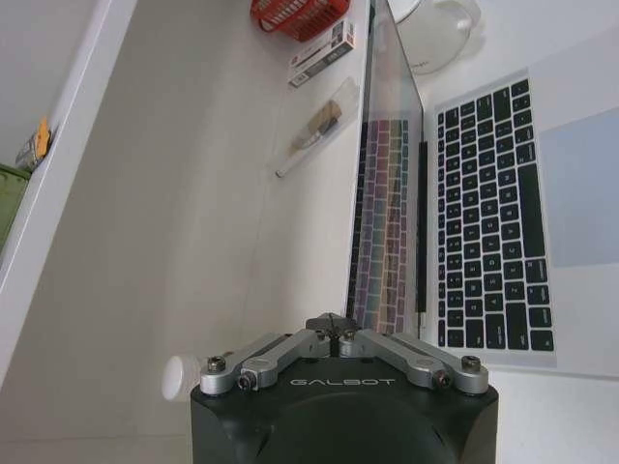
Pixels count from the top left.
(1) Of point 440,165 and point 351,106, which one is farther from the camera?
Solution: point 351,106
(2) Now find how far point 459,25 is from point 564,56. Report lengths in centimetres. Roughly is fine.
Solution: about 13 cm
(3) Which is more close to camera, point 459,25 or point 272,66?
Solution: point 459,25
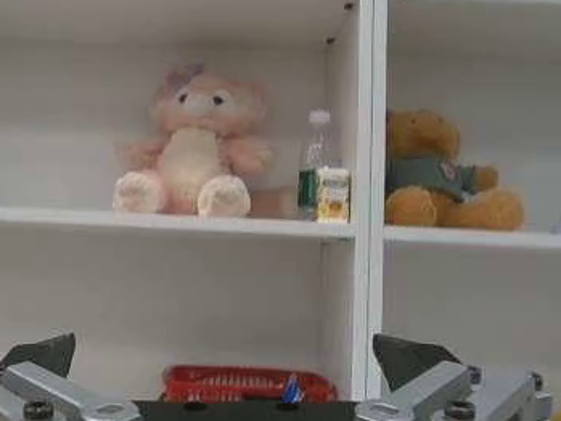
(4) Of point 336,214 and point 192,290, which one is farther from the camera?
Solution: point 192,290
(5) Now find how far point 190,32 is from point 82,235. Report lengths in centimetres. Roughly is fine.
Solution: about 39 cm
(6) Which is more close to camera, point 82,235 or point 193,219?
Solution: point 193,219
